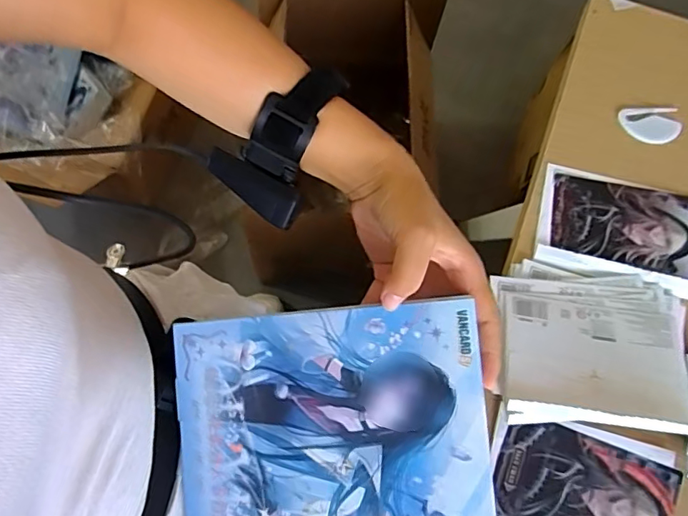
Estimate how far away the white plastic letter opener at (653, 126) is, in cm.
61.4
